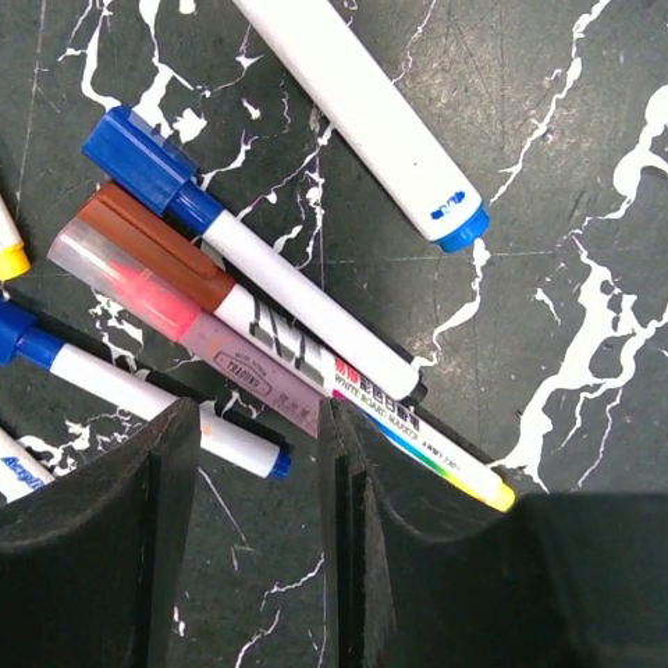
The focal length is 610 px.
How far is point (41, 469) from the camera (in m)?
0.184
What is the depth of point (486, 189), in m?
0.144
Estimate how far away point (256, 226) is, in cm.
15.2
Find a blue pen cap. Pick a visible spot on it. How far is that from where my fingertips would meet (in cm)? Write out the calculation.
Where the fingertips would meet: at (256, 409), depth ≈ 14.9 cm
Blue pen cap: at (468, 233), depth ≈ 13.5 cm
Forward = object depth - fingertip depth = 13.5 - 14.9 = -1.4 cm
Right of the fingertips ≈ 4.8 cm
Down from the fingertips ≈ -4.1 cm
Total distance = √(forward² + right² + down²) = √((-1.4)² + 4.8² + (-4.1)²) = 6.5 cm
